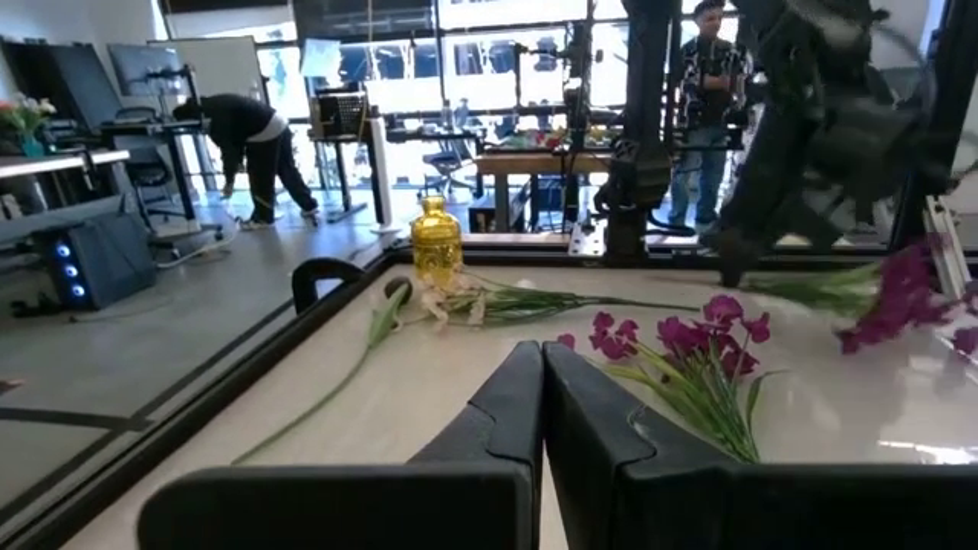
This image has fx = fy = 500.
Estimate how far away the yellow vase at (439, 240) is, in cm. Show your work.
Real size ≈ 6.3 cm
Endpoints: (413, 242), (460, 239)
Size in the image = √((460 - 413)² + (242 - 239)²) = 47 px
Distance = focal length × real size / size in the image = 500 × 6.3 / 47 = 67.0 cm
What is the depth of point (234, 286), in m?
3.133
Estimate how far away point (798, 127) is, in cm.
44.8
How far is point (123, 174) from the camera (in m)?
3.278
